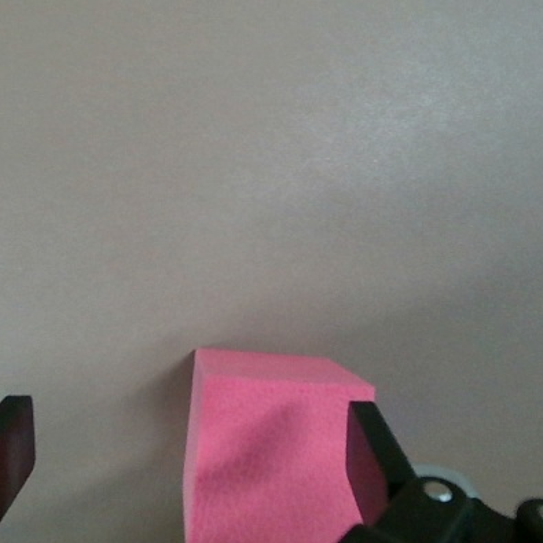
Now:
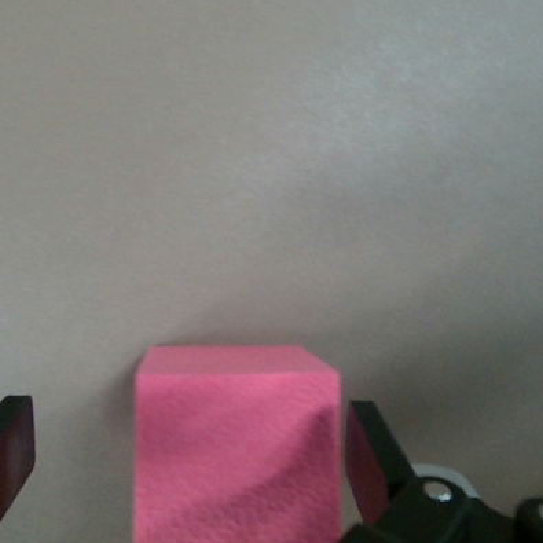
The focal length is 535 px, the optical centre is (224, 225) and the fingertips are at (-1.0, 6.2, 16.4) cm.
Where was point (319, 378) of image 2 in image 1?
[359, 389]
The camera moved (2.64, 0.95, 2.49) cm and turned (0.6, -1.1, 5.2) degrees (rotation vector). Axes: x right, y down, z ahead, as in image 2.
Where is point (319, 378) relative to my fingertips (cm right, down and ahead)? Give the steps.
Same point in image 1: (359, 389)
Lens distortion: small
Corrected for the turn = (359, 389) rotated by (-0.6, 1.1, -5.2) degrees = (385, 383)
Shift in x = 385 - 319 = 66 px
Pixels from centre = 385 - 224 = 161 px
Depth = (focal length * move right - pixels from centre * move ahead) / shift = (535 * 2.64 - 161 * 2.49) / 66 = (1412.4 - 400.89) / 66 = 1011.51 / 66 = 15.3 cm
Right of the camera = (x - centre x) * depth / focal length = (319 - 224) * 15.3 / 535 = 2.7 cm
Down from the camera = (y - centre y) * depth / focal length = (378 - 225) * 15.3 / 535 = 4.4 cm
From the fingertips = (right, down, depth) - fingertips = (2.7, 4.4, 15.3) - (-1.0, 6.2, 16.4) = (3.7, -1.8, -1.1) cm
Would closing now pinch that exact spot? no
